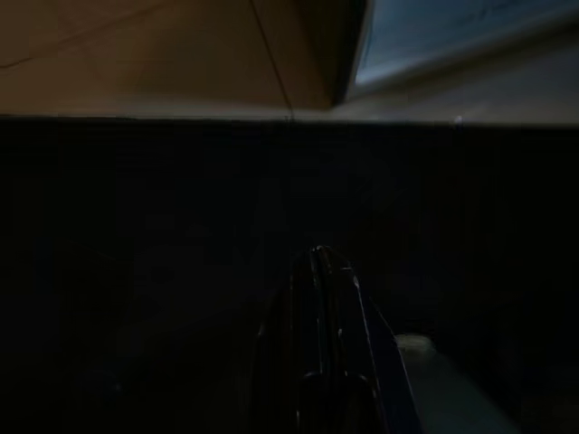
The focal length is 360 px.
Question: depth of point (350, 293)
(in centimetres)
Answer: 8 cm

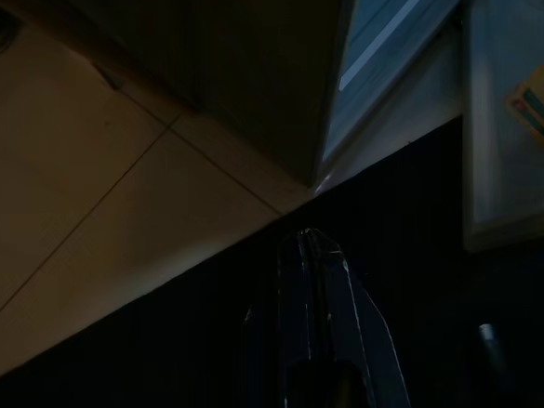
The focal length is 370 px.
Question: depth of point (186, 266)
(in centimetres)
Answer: 71 cm

